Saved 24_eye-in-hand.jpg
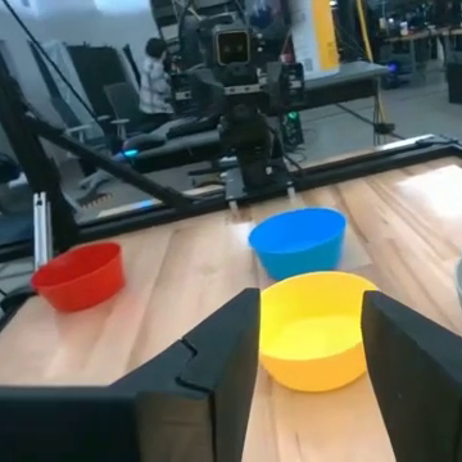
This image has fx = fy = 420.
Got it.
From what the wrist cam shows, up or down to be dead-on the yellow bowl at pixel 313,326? down
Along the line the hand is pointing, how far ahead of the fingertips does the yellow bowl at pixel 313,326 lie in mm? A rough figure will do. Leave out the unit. 239
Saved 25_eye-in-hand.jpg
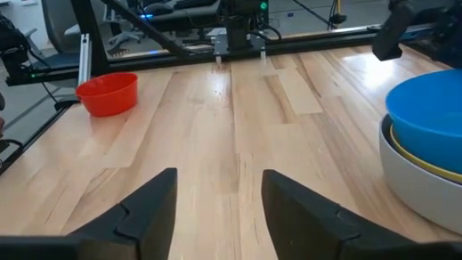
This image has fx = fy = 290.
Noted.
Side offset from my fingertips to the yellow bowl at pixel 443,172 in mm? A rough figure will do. right 174
